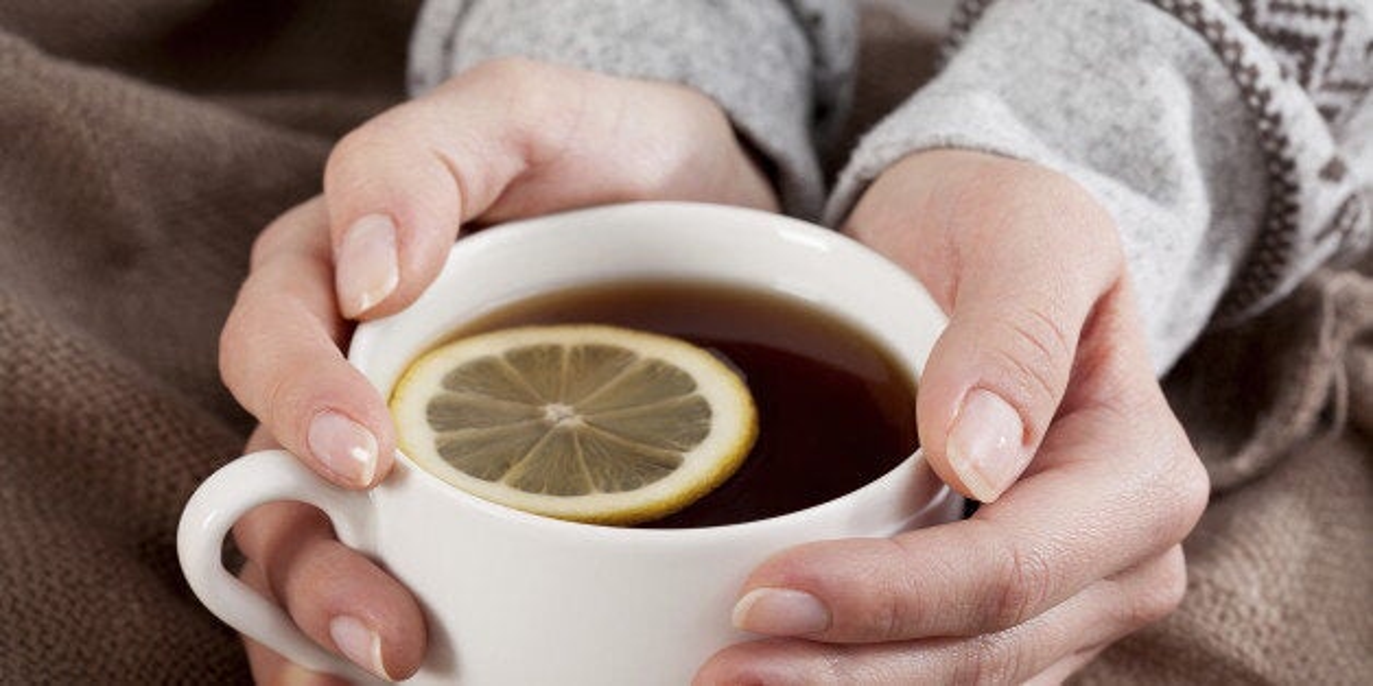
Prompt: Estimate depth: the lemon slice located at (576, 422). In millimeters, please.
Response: That's 388 mm.

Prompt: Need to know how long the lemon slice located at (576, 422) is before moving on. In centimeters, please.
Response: 5.7 cm end to end.

